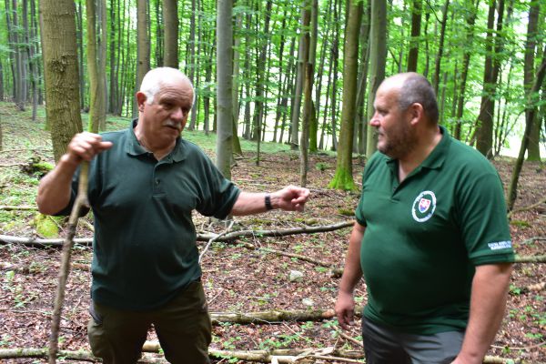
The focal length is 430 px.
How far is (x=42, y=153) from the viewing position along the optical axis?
12.9 m

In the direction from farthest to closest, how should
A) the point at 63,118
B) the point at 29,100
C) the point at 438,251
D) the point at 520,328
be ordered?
the point at 29,100 > the point at 63,118 > the point at 520,328 > the point at 438,251

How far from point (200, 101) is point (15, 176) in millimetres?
29181

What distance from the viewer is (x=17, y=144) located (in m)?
15.2

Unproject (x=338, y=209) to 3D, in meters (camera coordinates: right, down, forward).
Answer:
(1.39, 0.59, 9.23)

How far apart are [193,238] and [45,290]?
125 inches

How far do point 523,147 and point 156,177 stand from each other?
761 centimetres

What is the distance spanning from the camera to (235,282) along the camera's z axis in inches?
220

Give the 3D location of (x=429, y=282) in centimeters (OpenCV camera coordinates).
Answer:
(80, 52, 223)

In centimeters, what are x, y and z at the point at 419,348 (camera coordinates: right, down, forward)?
(77, 88, 228)

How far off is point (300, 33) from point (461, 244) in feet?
31.0

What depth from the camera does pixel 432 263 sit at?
2.20 meters

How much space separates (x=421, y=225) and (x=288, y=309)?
304 centimetres

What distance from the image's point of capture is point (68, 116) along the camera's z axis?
257 inches

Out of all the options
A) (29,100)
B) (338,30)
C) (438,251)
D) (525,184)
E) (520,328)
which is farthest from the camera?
(29,100)

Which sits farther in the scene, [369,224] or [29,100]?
[29,100]

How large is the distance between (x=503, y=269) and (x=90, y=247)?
5.58 meters

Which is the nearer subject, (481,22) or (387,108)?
(387,108)

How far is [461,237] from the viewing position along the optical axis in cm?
213

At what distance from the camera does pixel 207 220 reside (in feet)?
25.1

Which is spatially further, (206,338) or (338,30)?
(338,30)

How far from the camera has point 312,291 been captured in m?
5.43

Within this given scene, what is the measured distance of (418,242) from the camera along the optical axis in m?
2.23
